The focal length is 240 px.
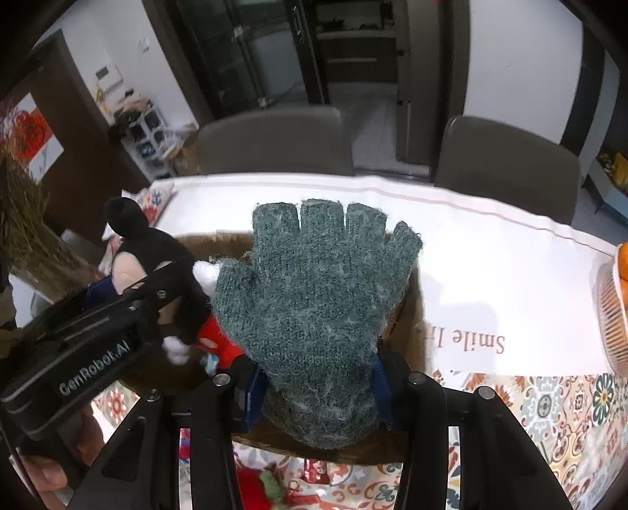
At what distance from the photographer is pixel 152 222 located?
0.458 meters

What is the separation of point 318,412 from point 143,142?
6.309 ft

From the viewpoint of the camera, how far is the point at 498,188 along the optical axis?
35.5 centimetres

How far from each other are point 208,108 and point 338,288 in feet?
5.758

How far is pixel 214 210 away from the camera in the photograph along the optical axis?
0.450 metres

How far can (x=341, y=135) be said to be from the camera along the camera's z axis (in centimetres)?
38.5

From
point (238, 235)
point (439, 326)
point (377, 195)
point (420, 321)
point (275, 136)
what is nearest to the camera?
point (420, 321)

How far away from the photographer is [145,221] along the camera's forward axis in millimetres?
119

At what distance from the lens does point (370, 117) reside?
1919 mm

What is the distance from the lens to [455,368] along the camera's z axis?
0.238 metres

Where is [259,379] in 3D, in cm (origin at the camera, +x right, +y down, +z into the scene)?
(-2.2, 4.1, 8.3)

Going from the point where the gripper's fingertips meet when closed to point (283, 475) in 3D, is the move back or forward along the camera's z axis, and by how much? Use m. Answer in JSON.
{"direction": "forward", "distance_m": 0.079}

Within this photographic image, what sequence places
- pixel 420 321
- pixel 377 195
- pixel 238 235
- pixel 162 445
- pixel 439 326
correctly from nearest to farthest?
pixel 162 445
pixel 420 321
pixel 238 235
pixel 439 326
pixel 377 195

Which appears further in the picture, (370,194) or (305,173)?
(305,173)

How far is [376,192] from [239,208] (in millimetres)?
254

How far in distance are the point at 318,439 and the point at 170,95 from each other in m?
1.847

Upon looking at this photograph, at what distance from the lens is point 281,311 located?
0.091m

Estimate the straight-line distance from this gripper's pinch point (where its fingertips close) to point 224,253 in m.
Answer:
0.128

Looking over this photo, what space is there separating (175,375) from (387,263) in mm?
246

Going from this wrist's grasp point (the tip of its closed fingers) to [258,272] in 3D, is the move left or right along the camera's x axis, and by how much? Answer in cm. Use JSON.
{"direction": "left", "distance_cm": 2.6}

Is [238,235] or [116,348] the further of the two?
[238,235]

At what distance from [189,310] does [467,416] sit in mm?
147

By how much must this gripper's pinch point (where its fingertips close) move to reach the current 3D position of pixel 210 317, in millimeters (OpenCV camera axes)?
(-63, -9, 0)

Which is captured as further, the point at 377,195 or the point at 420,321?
the point at 377,195

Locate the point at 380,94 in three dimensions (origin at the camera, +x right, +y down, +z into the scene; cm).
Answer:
(73.4, -205.7, 221.0)

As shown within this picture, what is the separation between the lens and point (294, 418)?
0.092m

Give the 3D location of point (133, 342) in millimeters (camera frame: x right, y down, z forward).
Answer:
(-71, 28, 70)
